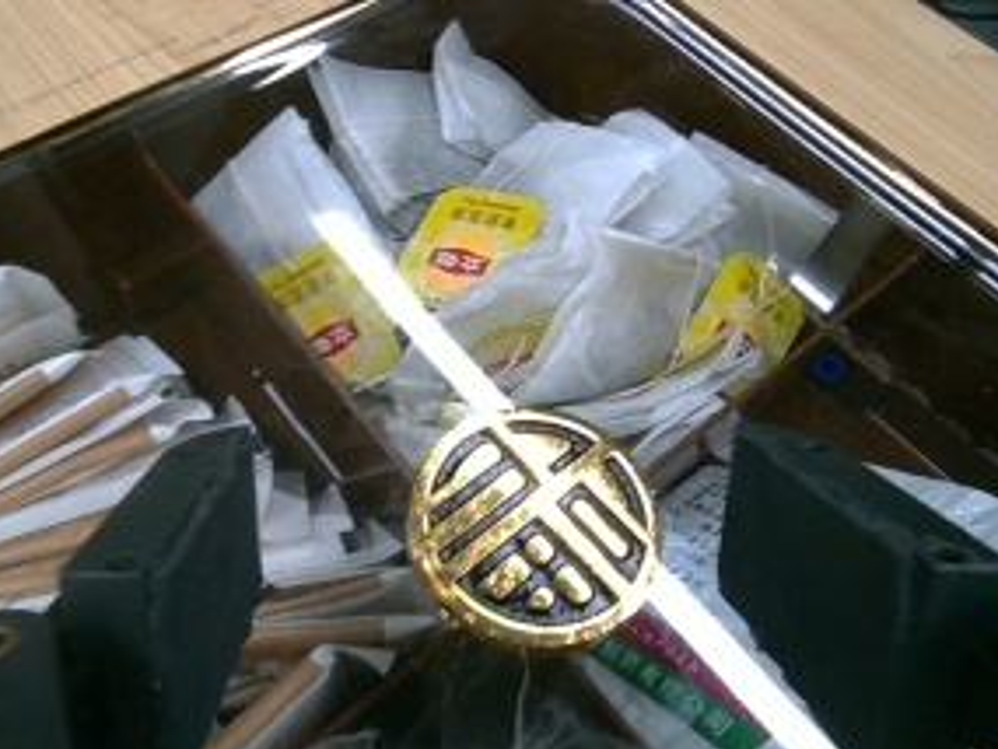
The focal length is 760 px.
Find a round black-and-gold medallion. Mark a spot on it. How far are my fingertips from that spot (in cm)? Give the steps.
Where the fingertips would meet: pixel (485, 478), depth ≈ 11.2 cm
Round black-and-gold medallion: pixel (534, 519), depth ≈ 9.7 cm
Ahead = object depth - fingertip depth = 9.7 - 11.2 = -1.5 cm
Right of the fingertips ≈ 0.5 cm
Down from the fingertips ≈ 0.4 cm
Distance = √(ahead² + right² + down²) = √((-1.5)² + 0.5² + 0.4²) = 1.6 cm
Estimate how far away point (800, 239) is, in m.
0.18
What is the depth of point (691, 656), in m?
0.13
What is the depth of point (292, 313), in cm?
17.1
